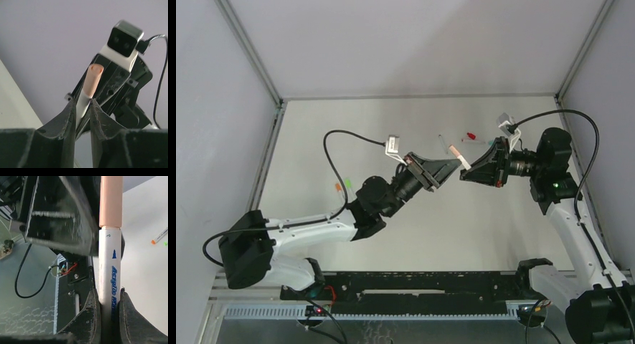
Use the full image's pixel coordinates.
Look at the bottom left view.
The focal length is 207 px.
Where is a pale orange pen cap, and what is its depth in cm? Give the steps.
Pixel: (110, 198)
Endpoints: (100, 196), (122, 197)
Apparent span = √((122 − 100)² + (197 − 196)²) = 22 px
Actual span ≈ 1.2 cm
Depth = focal length × actual span ÷ apparent span = 207 × 1.2 ÷ 22 = 11.3 cm
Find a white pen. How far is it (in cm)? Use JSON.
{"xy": [109, 267], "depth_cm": 11.0}
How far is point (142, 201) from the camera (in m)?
0.696
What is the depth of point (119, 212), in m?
0.111
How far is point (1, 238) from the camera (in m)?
0.891
